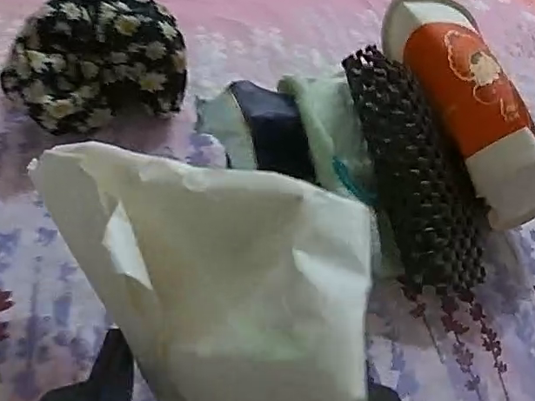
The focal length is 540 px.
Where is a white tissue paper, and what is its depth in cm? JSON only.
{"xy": [231, 282], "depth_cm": 9.9}
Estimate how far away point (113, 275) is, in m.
0.102
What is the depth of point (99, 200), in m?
0.104
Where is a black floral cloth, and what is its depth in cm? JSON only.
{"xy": [101, 50], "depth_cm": 19.3}
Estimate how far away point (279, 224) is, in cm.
10.0
